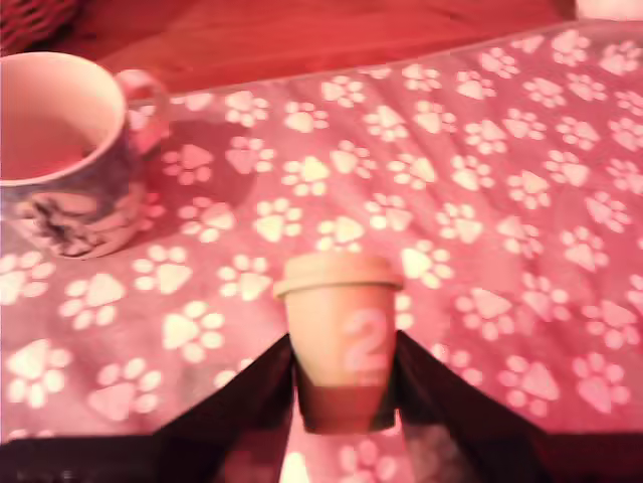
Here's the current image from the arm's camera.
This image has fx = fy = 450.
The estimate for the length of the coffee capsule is 1.7 inches.
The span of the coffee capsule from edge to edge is 1.0 inches.
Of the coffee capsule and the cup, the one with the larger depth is the cup.
